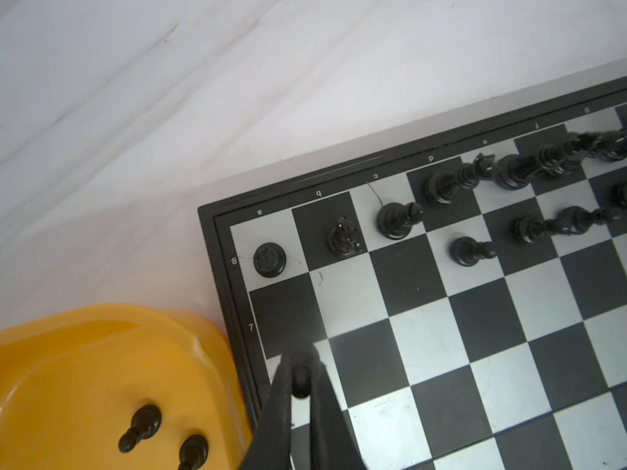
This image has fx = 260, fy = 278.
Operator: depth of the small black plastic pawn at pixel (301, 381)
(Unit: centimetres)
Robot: 8.9 centimetres.
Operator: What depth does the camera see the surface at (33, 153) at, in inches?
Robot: 6.4 inches.
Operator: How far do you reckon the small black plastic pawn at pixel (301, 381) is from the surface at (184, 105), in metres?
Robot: 0.175 metres.
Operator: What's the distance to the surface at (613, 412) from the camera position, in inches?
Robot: 6.1 inches.
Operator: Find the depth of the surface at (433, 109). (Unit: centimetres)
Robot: 18.7 centimetres.
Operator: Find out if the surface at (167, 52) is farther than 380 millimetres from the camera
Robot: Nope.
